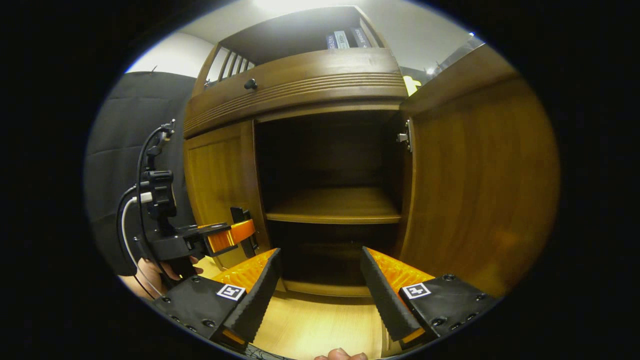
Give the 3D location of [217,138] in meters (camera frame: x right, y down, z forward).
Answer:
(-0.224, -0.112, 0.282)

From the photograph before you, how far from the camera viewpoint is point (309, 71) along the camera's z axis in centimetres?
22.4

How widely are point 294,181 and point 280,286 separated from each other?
1.482 ft

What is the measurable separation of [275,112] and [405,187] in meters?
0.277

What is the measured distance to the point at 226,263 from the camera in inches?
14.60

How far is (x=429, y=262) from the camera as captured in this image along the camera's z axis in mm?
144

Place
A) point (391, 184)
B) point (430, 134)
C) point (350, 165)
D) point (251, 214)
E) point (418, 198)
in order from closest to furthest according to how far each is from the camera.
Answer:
point (430, 134)
point (418, 198)
point (251, 214)
point (391, 184)
point (350, 165)

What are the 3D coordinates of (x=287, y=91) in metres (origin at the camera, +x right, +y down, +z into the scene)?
(-0.060, -0.186, 0.238)

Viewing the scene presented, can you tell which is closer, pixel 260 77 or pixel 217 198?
pixel 260 77

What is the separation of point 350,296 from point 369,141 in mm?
600

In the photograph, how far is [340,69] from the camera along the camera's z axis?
0.701 ft

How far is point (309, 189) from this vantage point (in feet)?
1.853

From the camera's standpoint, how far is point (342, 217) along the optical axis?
0.294 meters

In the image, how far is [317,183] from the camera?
0.641m

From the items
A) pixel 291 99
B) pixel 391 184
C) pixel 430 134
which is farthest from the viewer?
pixel 391 184

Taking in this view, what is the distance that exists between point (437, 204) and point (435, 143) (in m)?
0.079

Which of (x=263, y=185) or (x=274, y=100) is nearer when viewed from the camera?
(x=274, y=100)

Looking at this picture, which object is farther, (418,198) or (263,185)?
(263,185)

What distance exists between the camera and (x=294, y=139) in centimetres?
61.4

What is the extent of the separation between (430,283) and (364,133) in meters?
0.592

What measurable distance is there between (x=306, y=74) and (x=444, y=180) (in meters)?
0.286

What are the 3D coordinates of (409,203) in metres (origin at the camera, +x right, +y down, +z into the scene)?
(0.140, 0.036, 0.224)

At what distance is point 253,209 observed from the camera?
0.993ft
